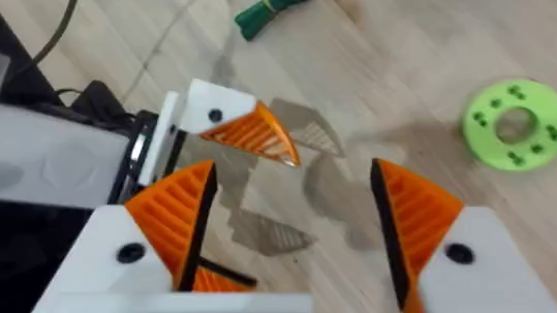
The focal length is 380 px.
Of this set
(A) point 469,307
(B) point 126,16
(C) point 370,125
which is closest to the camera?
(A) point 469,307

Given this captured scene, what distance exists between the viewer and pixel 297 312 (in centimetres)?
11.4

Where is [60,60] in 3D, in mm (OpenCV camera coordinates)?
(-307, -136, 534)

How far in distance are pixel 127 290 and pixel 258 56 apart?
0.356 m

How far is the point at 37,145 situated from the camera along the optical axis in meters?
0.232

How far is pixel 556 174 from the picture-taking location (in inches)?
14.29

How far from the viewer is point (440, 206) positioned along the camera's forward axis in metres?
0.118

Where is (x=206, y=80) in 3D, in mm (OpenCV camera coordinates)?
(-89, -95, 467)

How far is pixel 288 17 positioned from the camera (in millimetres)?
427

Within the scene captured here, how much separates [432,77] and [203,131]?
0.250 m

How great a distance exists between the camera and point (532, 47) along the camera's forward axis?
35.7 cm

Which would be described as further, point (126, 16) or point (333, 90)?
point (126, 16)

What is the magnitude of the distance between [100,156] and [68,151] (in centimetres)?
2.1

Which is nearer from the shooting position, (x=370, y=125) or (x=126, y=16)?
(x=370, y=125)

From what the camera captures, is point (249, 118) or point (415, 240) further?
point (249, 118)

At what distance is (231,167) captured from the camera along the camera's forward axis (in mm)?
468

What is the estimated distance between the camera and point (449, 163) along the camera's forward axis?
0.391 m

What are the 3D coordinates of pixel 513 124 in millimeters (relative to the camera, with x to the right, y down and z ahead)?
(232, -32, 368)

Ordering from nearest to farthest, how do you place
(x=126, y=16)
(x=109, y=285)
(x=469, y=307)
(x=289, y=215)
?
1. (x=469, y=307)
2. (x=109, y=285)
3. (x=289, y=215)
4. (x=126, y=16)

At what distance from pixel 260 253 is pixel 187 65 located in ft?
0.823

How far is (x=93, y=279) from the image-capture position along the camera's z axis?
0.440ft

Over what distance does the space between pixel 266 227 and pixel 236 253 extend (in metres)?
0.054

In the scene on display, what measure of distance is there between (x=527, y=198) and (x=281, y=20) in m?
0.321
